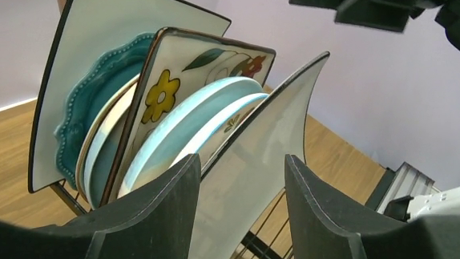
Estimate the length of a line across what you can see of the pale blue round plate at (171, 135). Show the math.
Physical size ≈ 13.5 cm
Edge pixels: (124, 177), (245, 77)
Size in the image = sqrt((245 - 124)^2 + (177 - 77)^2) = 157 px
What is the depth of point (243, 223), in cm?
34.7
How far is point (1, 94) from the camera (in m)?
0.661
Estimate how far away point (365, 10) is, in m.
0.283
